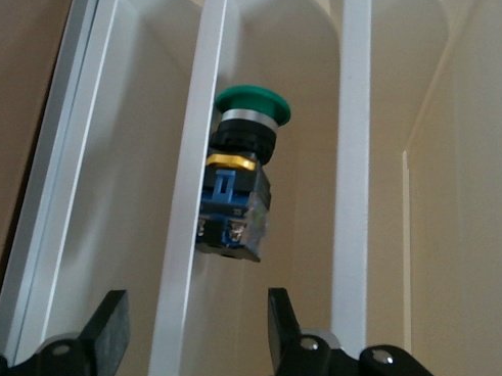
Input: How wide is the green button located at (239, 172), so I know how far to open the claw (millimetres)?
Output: Something like 28 millimetres.
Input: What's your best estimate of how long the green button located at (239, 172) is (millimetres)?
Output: Roughly 78 millimetres.
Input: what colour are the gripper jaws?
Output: Black
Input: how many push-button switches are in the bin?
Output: One
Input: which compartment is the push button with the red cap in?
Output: The cap is green, not red; it's in the middle compartment
